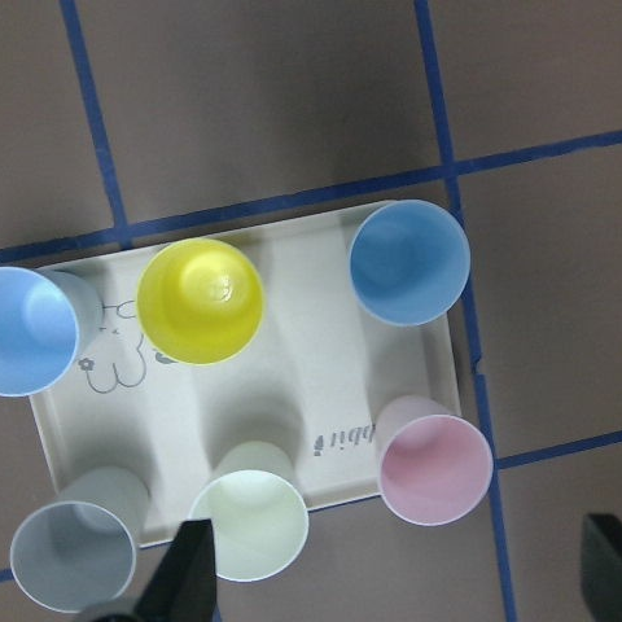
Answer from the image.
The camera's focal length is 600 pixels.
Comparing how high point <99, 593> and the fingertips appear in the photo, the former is lower.
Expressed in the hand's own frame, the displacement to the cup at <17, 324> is 9.1 inches left, 0.9 inches up and 9.3 inches forward.
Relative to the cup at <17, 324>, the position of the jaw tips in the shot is lower.
